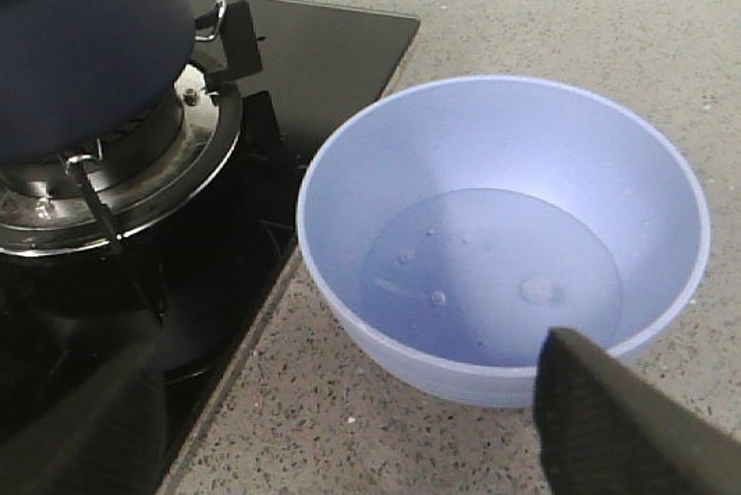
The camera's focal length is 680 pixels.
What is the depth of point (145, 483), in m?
0.103
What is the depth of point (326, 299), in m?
0.230
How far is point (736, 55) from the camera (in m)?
0.408
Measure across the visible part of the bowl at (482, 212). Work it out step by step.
Actual size ≈ 14.3 cm
Edges: (330, 306), (680, 154)
Size in pixels = √((680 - 330)² + (306 - 154)²) = 382 px
